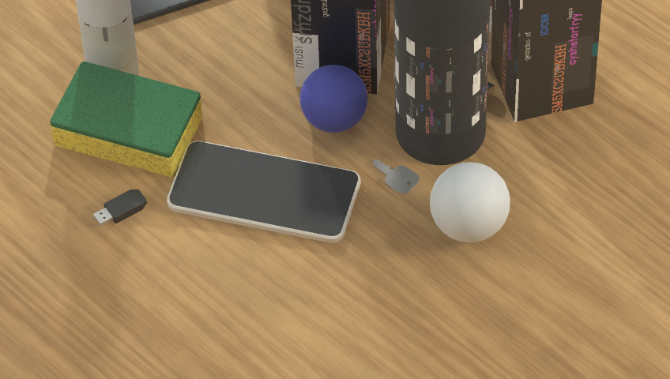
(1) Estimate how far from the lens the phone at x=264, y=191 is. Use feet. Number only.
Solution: 7.4
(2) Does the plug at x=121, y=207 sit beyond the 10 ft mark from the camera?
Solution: no
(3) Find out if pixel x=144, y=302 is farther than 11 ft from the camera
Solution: no
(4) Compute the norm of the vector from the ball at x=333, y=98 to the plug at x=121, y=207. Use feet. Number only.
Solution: 0.6
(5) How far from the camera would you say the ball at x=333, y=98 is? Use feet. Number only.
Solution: 7.4
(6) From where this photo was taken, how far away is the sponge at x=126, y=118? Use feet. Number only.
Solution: 7.5
